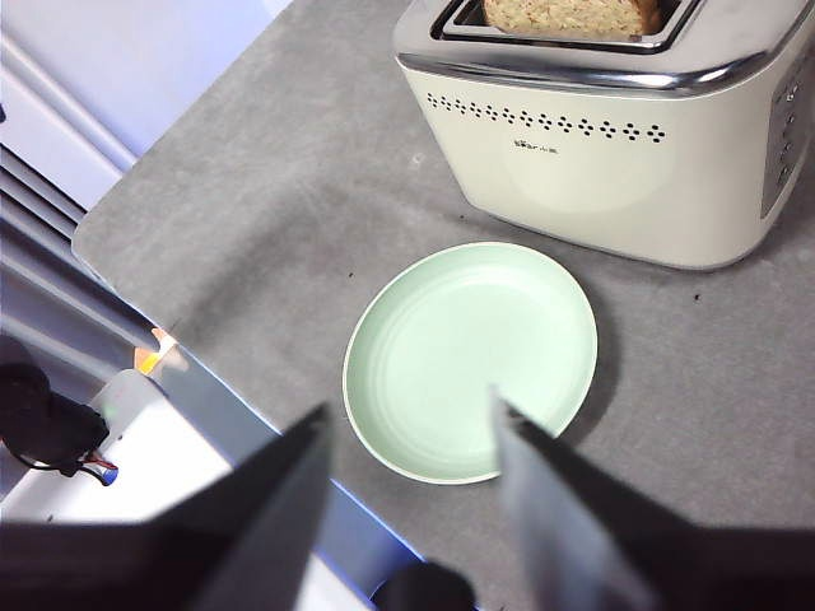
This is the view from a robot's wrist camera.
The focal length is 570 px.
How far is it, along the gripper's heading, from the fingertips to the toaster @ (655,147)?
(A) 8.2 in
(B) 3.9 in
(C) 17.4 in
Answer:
A
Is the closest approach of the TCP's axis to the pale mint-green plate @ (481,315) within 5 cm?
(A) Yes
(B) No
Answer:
B
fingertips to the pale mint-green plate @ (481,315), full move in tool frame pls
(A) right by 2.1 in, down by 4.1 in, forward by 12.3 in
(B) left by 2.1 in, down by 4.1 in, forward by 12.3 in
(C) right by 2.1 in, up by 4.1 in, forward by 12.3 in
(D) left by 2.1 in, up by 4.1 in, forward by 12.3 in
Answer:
A
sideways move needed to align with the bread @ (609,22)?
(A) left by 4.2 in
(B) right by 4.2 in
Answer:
B
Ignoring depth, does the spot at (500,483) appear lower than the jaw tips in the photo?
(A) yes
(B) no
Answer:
A
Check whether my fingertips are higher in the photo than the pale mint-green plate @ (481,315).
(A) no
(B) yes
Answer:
A
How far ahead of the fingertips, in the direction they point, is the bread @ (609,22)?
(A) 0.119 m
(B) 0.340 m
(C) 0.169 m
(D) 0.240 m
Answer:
D
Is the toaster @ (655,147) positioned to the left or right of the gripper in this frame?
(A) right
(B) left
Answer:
A
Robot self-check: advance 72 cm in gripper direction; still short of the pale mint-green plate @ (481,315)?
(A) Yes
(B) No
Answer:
B
